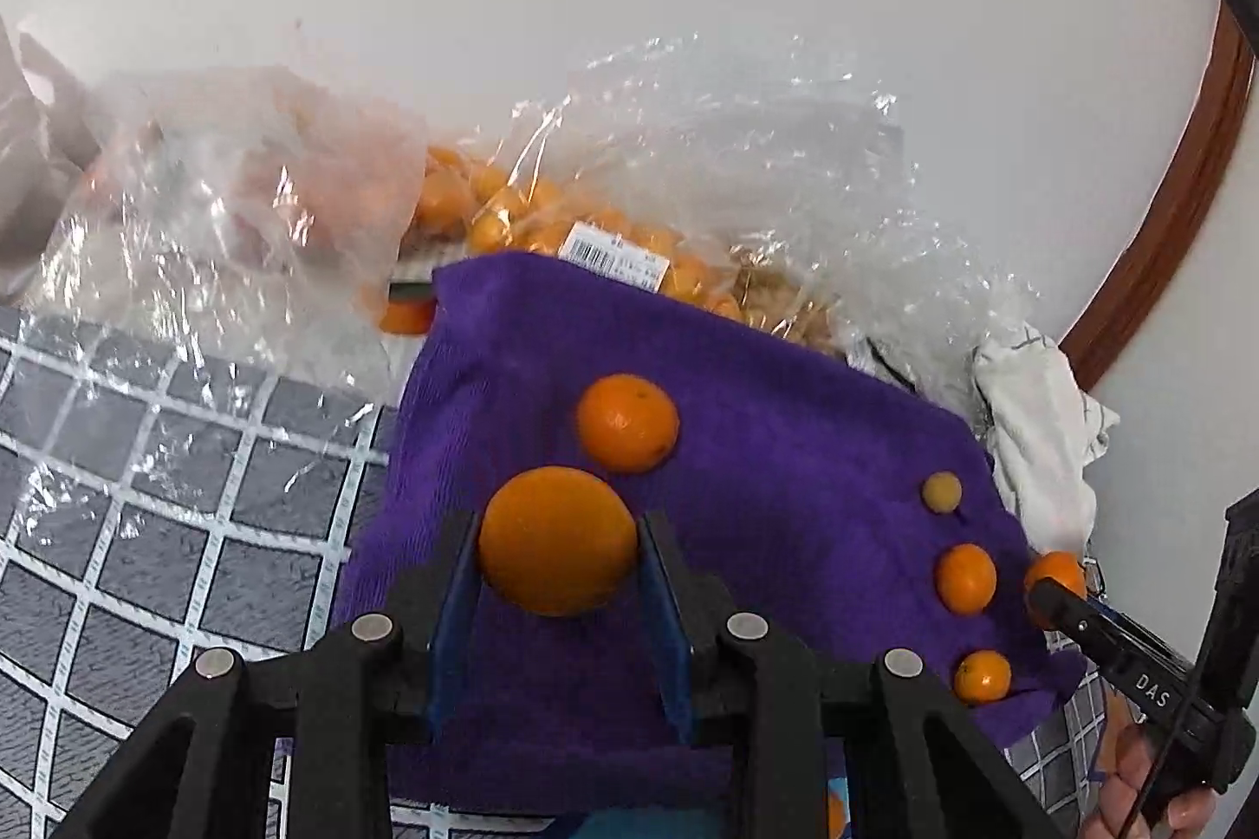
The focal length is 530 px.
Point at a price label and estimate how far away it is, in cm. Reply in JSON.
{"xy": [620, 253], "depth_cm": 28.2}
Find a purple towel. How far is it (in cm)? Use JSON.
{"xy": [782, 481], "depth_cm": 24.1}
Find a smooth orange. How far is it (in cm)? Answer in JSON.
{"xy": [557, 540], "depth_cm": 10.2}
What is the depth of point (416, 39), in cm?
28.3
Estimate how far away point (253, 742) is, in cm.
5.7
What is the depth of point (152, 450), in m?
0.150
